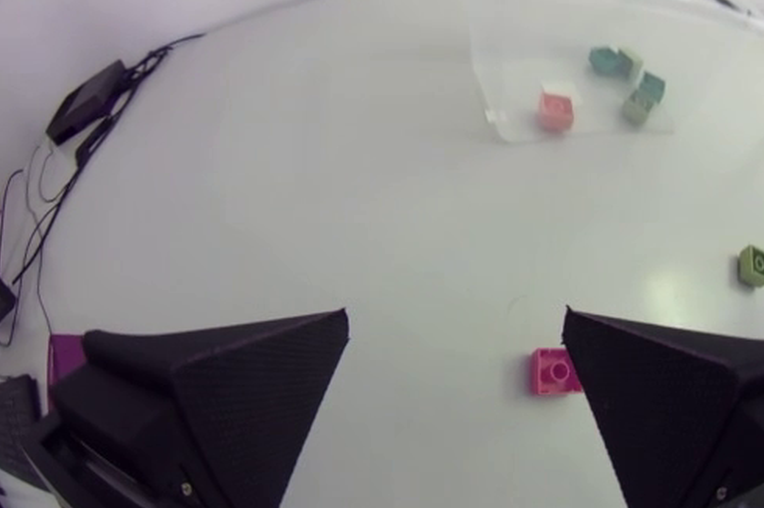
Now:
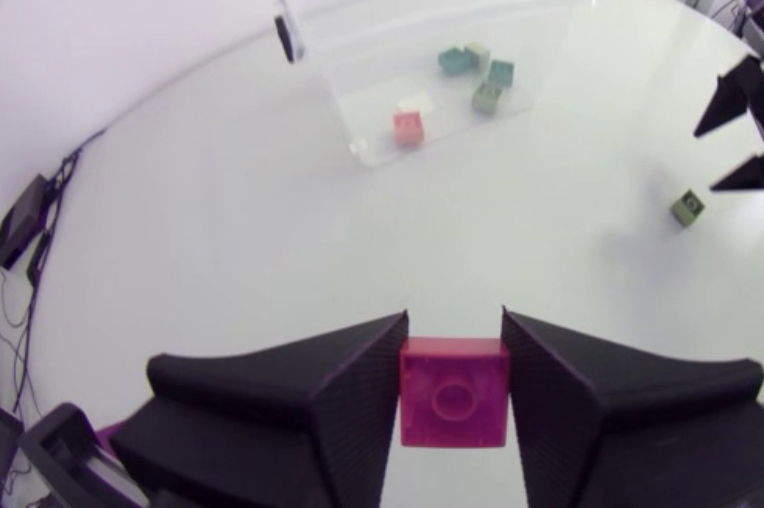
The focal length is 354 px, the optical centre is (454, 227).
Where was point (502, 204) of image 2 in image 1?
[633, 220]
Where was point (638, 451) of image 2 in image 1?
on the gripper
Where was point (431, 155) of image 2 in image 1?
[568, 148]
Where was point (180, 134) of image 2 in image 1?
[289, 56]
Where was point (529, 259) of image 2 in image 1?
[649, 285]
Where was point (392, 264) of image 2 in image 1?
[508, 249]
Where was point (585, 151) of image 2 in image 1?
[714, 191]
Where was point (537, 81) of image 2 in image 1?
[686, 106]
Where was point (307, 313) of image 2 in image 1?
[396, 277]
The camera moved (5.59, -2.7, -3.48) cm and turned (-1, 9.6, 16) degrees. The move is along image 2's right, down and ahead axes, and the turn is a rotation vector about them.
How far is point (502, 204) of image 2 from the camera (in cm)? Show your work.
Match in image 1: (633, 220)
Lens distortion: too large to triangulate
Estimated depth ≈ 35.3 cm
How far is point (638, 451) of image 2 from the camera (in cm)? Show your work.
Match in image 1: it moves with the camera, so can't triangulate
Estimated depth ≈ 3.5 cm
